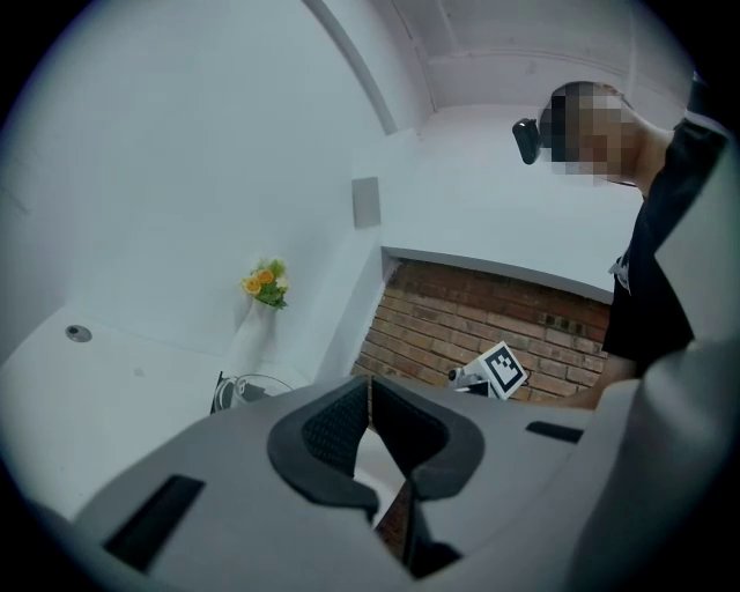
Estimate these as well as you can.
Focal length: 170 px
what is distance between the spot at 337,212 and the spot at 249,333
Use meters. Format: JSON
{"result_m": 0.574}
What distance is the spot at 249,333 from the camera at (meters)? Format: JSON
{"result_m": 0.418}
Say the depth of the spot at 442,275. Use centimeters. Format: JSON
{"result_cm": 75.1}
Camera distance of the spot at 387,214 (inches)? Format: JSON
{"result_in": 29.6}
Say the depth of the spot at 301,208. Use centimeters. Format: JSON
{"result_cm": 56.6}
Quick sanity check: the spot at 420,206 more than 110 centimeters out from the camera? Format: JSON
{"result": false}
